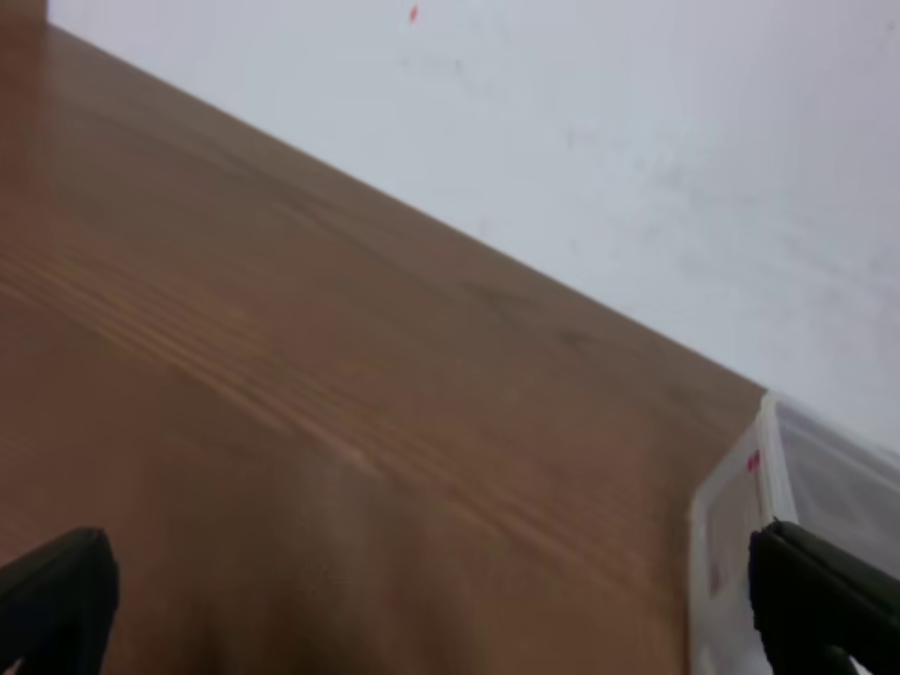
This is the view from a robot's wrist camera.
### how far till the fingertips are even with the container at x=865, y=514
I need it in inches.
10.2

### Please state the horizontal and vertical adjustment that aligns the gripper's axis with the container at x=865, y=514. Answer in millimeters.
right 287, then down 227

